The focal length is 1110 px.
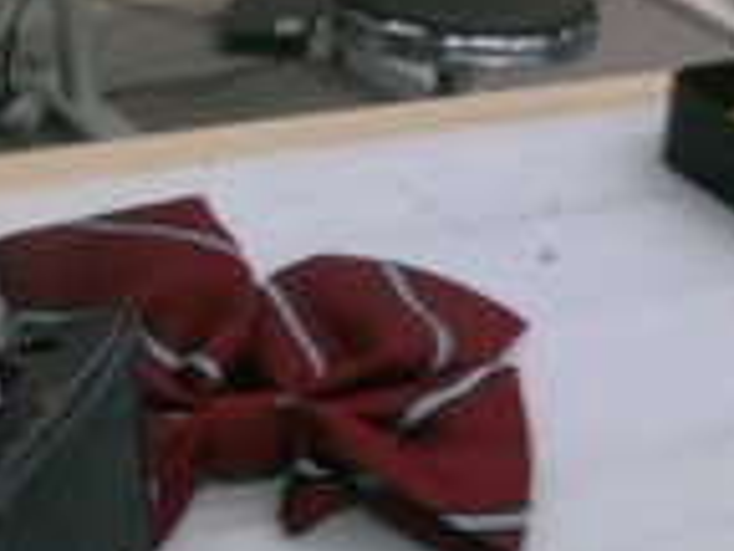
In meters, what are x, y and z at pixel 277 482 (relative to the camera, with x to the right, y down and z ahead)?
(-0.020, 0.047, 0.249)

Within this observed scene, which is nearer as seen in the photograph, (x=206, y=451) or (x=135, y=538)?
(x=135, y=538)

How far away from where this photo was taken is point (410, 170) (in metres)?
0.388

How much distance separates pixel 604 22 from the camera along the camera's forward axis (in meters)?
2.589

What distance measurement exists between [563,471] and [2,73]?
1967 millimetres

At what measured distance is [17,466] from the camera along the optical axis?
0.241 feet

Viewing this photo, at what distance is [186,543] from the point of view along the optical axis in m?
0.232

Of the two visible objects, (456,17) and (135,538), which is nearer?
(135,538)

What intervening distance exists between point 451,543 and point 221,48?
216.3 cm

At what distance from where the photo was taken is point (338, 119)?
45.3 centimetres

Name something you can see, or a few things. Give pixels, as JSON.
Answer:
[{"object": "dark red striped bow tie", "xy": [318, 364]}]

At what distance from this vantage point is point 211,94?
6.889 ft

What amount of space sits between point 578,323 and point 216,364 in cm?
10.9

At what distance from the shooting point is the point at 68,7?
1.766 metres

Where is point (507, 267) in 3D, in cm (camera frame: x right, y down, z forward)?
(4.2, -0.2, 33.4)

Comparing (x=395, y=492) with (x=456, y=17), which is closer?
(x=395, y=492)

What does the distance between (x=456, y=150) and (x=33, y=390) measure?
329mm

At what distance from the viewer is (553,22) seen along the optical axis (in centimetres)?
121.3
